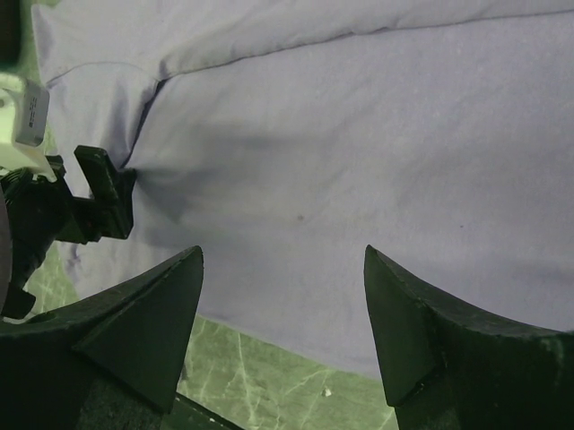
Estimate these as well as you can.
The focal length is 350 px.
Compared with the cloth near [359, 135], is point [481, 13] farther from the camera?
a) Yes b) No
b

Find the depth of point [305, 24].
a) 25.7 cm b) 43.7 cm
a

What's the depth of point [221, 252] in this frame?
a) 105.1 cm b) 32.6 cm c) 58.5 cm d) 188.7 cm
b

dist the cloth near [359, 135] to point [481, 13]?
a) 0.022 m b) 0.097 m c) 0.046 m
b

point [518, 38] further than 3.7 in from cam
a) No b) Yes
b

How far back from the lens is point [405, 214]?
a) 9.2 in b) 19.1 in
a

